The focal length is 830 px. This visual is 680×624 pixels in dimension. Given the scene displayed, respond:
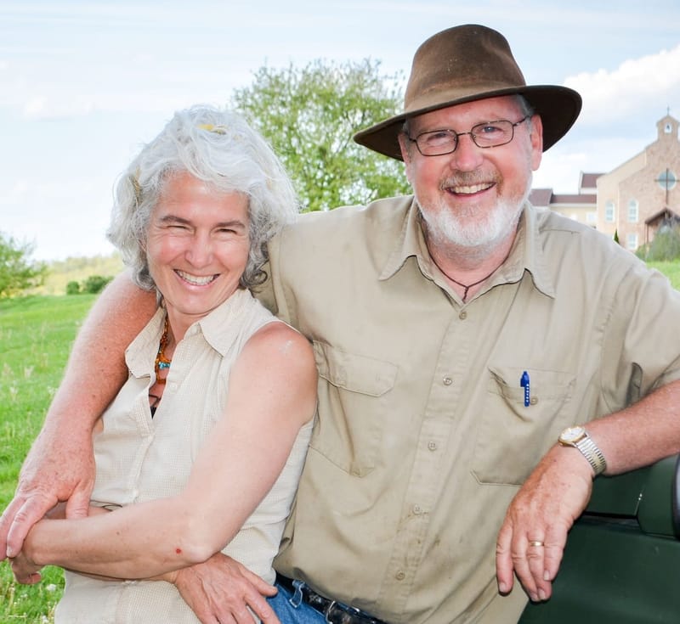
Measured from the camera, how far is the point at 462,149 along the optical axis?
2570 mm

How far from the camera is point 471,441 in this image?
241 centimetres

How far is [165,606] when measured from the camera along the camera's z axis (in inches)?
88.2

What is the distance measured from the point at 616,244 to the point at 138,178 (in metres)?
1.50

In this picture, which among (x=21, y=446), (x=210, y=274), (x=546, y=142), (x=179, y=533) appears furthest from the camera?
(x=21, y=446)

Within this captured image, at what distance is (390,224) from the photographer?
9.02ft

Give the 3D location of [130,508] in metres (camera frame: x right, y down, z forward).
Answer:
(-0.54, 0.51, 2.16)

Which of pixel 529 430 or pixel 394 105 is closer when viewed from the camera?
pixel 529 430

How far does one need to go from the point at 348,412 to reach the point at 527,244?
76 centimetres

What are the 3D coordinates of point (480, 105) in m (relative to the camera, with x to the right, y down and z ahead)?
(0.44, -0.64, 2.58)

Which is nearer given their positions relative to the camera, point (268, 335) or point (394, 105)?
point (268, 335)

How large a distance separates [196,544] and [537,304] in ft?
3.89

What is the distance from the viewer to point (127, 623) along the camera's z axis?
2.24 metres

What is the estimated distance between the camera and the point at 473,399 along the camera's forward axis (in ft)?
7.88

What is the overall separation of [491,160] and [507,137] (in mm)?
110

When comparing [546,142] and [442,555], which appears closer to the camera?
[442,555]

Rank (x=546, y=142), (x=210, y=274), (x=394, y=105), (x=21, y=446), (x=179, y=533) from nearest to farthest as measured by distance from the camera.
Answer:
1. (x=179, y=533)
2. (x=210, y=274)
3. (x=546, y=142)
4. (x=21, y=446)
5. (x=394, y=105)

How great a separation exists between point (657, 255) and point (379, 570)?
39.3 feet

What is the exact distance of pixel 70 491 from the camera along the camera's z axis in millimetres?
2336

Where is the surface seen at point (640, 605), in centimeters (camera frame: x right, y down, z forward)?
(71, 69, 195)

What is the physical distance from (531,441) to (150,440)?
1105 mm

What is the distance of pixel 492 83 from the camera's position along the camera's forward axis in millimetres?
2605

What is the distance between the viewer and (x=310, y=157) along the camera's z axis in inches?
673
